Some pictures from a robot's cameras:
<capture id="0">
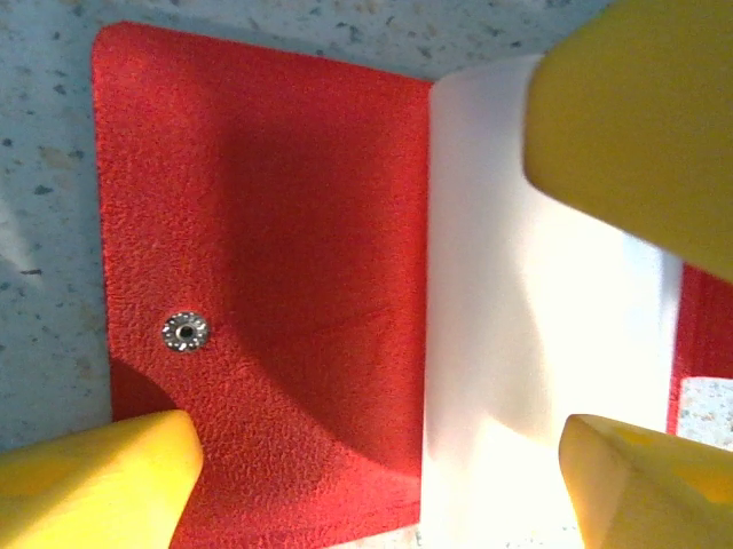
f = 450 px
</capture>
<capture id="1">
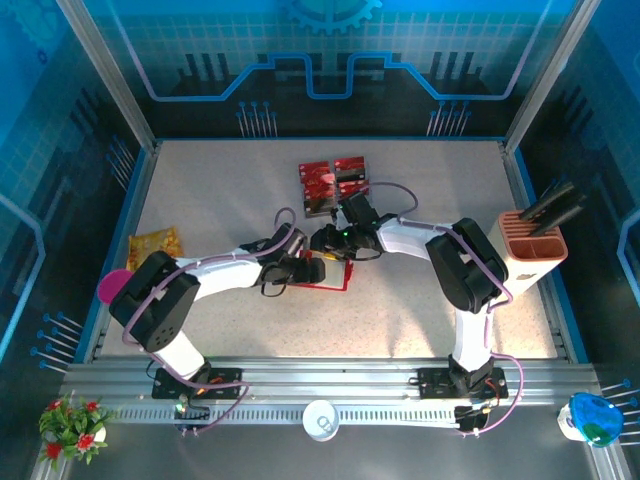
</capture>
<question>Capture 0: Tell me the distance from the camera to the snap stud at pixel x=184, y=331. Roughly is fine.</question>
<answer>About 9 centimeters.</answer>
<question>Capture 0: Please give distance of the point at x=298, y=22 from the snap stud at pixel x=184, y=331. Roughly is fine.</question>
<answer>About 7 centimeters.</answer>
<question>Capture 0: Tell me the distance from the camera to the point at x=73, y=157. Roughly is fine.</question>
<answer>About 8 centimeters.</answer>
